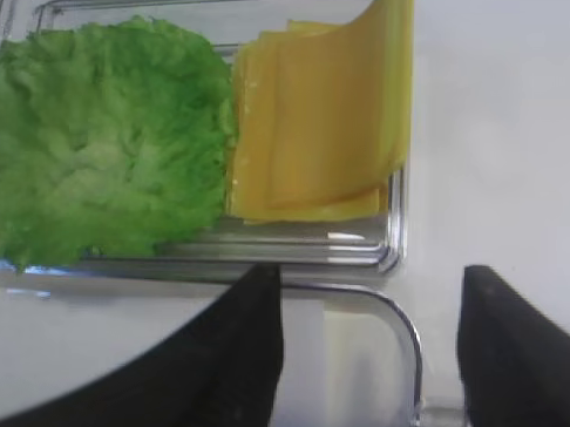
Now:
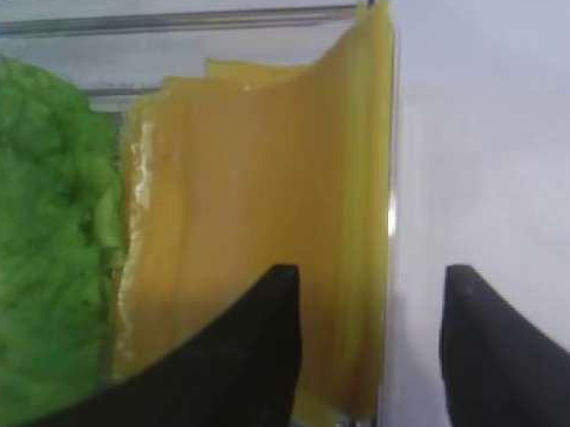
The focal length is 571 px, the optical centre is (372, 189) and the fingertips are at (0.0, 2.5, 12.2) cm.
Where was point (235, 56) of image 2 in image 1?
[306, 18]
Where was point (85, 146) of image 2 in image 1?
[210, 73]
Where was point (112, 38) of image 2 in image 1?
[226, 3]
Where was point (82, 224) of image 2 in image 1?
[211, 115]
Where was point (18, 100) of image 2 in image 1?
[164, 46]
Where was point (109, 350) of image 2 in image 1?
[228, 198]
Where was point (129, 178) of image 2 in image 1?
[239, 93]
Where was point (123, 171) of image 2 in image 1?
[236, 88]
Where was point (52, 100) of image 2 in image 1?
[187, 45]
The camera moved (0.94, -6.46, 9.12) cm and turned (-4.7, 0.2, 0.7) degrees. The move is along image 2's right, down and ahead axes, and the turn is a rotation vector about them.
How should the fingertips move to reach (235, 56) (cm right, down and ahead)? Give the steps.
In image 1: (306, 18)
Lens distortion: small
Without the rotation = (306, 18) rotated by (4.7, -0.2, -0.7) degrees = (300, -34)
Shift in y = -34 - 56 = -90 px
Pixels from centre = -34 - 189 = -223 px
Depth = (focal length * move down - pixels from centre * move ahead) / shift = (571 * (-6.46) - (-223) * 9.12) / (-90) = (-3688.66 - (-2033.76)) / (-90) = -1654.9 / (-90) = 18.4 cm
Right of the camera = (x - centre x) * depth / focal length = (235 - 372) * 18.4 / 571 = -4.4 cm
Down from the camera = (y - centre y) * depth / focal length = (56 - 189) * 18.4 / 571 = -4.3 cm
From the fingertips = (right, down, depth) - fingertips = (-4.4, -4.3, 18.4) - (0.0, 2.5, 12.2) = (-4.4, -6.8, 6.2) cm
If I closed now, would that point be between the fingertips? no
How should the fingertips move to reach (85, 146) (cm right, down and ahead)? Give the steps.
In image 1: (210, 73)
Lens distortion: small
Without the rotation = (210, 73) rotated by (4.7, -0.2, -0.7) degrees = (203, 25)
Shift in y = 25 - 146 = -121 px
Pixels from centre = 25 - 189 = -164 px
Depth = (focal length * move down - pixels from centre * move ahead) / shift = (571 * (-6.46) - (-164) * 9.12) / (-121) = (-3688.66 - (-1495.68)) / (-121) = -2192.98 / (-121) = 18.1 cm
Right of the camera = (x - centre x) * depth / focal length = (85 - 372) * 18.1 / 571 = -9.1 cm
Down from the camera = (y - centre y) * depth / focal length = (146 - 189) * 18.1 / 571 = -1.4 cm
From the fingertips = (right, down, depth) - fingertips = (-9.1, -1.4, 18.1) - (0.0, 2.5, 12.2) = (-9.1, -3.9, 5.9) cm
If I closed now, would that point be between the fingertips? no
